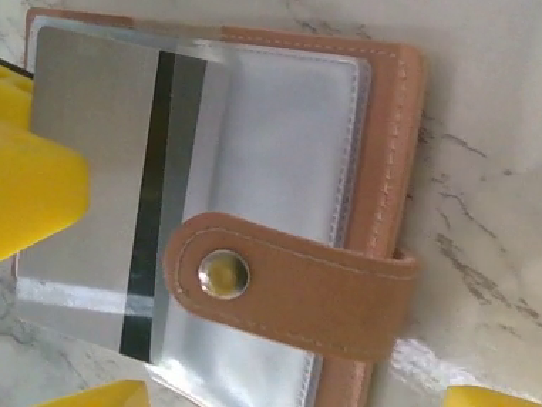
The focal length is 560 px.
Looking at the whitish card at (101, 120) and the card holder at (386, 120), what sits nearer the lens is the card holder.
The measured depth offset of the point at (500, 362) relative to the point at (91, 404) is 2.5 cm.
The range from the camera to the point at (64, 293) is 15.4 cm.
